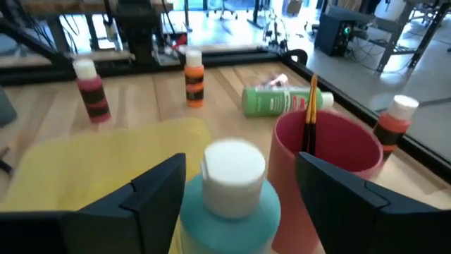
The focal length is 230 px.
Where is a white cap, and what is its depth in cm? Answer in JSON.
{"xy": [229, 190], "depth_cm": 8.5}
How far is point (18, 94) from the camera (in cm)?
43.8
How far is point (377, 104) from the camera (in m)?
2.150
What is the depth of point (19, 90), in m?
0.450
